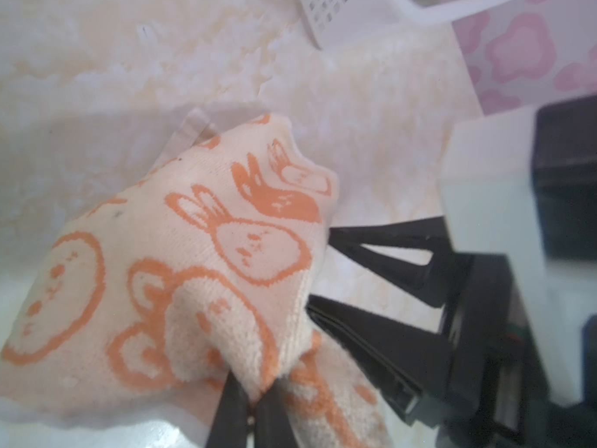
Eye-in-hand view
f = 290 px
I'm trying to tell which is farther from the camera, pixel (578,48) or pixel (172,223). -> Pixel (578,48).
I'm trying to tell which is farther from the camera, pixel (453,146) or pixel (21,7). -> Pixel (21,7).
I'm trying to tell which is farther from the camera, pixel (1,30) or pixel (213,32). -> Pixel (213,32).
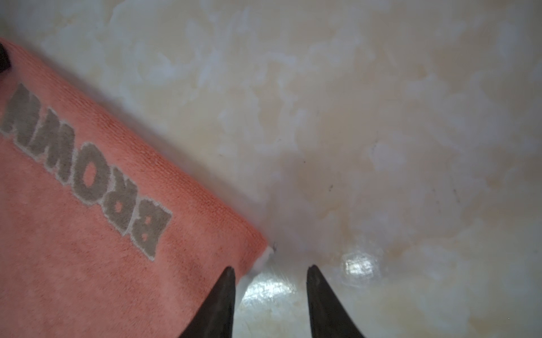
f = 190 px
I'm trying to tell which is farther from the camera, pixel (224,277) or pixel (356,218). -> Pixel (356,218).
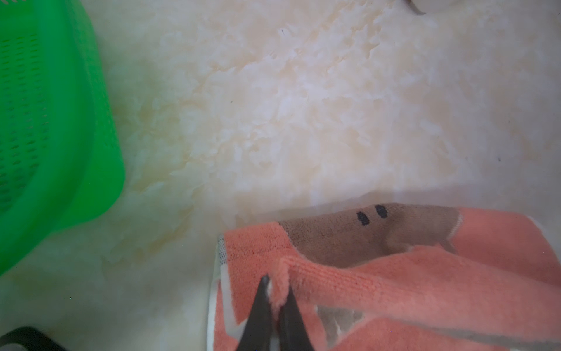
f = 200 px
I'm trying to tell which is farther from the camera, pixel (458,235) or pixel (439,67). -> Pixel (439,67).
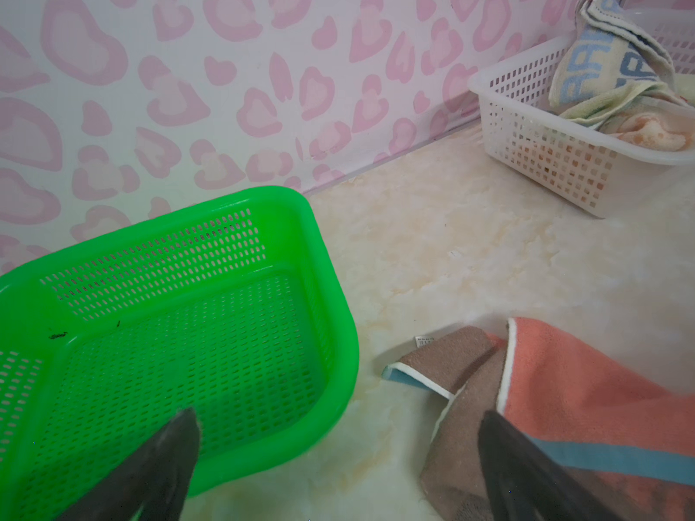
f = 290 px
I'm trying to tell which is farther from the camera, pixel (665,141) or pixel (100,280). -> Pixel (100,280).
